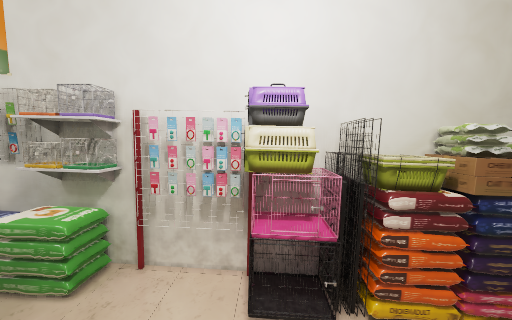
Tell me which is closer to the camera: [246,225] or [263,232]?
[263,232]

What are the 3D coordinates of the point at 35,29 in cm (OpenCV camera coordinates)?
(-204.3, -120.9, 180.2)

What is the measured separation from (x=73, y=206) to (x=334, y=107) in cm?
270.0

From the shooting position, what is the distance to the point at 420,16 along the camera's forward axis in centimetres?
161.4

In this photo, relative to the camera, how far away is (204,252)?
191.9 cm

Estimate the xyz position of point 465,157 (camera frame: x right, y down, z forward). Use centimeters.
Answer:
(144.5, -1.7, 134.1)

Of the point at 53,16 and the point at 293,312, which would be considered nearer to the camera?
the point at 293,312

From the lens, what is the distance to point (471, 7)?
5.208 ft

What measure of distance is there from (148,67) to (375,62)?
79.14 inches

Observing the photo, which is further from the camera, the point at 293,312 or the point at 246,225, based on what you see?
the point at 246,225

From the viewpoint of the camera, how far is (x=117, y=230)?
1.95m

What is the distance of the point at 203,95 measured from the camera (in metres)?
1.77

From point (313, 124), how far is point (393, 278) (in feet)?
4.24

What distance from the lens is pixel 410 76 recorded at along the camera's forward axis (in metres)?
1.66

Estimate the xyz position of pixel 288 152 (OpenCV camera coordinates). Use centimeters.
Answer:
(22.7, -5.2, 136.1)

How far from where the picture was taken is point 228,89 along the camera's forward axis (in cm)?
175.7

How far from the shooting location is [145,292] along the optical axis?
1.62 metres

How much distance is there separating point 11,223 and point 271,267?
2.14m

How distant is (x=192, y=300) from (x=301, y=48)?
227.7 centimetres

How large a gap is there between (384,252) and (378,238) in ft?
0.32

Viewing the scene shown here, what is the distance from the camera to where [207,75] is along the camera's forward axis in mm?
1755
